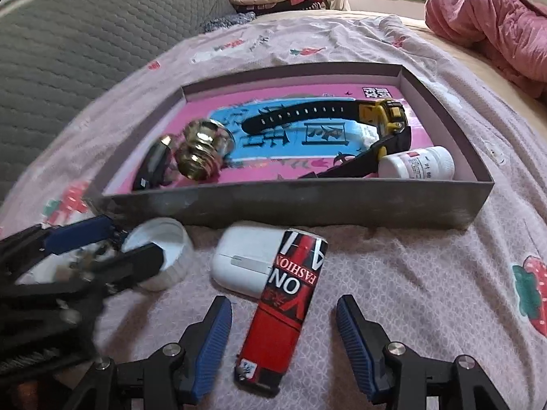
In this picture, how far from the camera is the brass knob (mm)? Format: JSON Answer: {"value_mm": 154}
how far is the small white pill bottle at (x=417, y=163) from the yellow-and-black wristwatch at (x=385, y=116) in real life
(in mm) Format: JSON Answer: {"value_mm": 40}
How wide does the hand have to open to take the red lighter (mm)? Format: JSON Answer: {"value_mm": 22}
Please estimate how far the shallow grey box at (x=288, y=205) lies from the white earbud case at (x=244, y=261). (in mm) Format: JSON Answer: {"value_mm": 39}
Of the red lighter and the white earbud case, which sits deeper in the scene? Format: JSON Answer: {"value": "white earbud case"}
